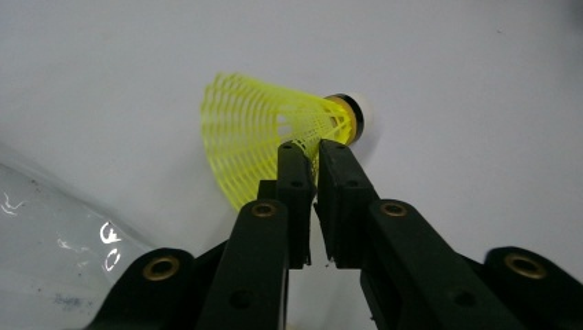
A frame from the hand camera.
Input: Can you measure the cork @ <360, 113> to the point at <14, 235>?
A. 8.5 centimetres
B. 15.8 centimetres
Output: B. 15.8 centimetres
Input: Measure how far the point at <393, 145> and the point at <429, 204> are from each other.
A. 7.6 centimetres
B. 3.6 centimetres
C. 5.2 centimetres
Output: B. 3.6 centimetres
Input: How much more distant from the viewpoint is the point at <418, 32> than the point at <393, 145>?
A. 5.0 centimetres
B. 2.7 centimetres
Output: A. 5.0 centimetres
Input: How far is the point at <502, 239> to the point at <55, 165>?
A. 91.8 centimetres
B. 44.5 centimetres
C. 21.6 centimetres
D. 10.5 centimetres
Output: C. 21.6 centimetres
Input: Compare the depth of the cork @ <360, 113> and the point at <376, 149>; which is closer to the camera?
A. the point at <376, 149>
B. the cork @ <360, 113>
Output: B. the cork @ <360, 113>
Input: How far is it from the point at <418, 32> over to the point at <376, 149>?
A. 5.6 centimetres
B. 2.8 centimetres
C. 1.4 centimetres
D. 11.0 centimetres
Output: D. 11.0 centimetres
Input: For this image, determine the depth of the point at <55, 165>.
A. 30.9 centimetres
B. 14.4 centimetres
C. 66.3 centimetres
D. 142.4 centimetres
Output: B. 14.4 centimetres
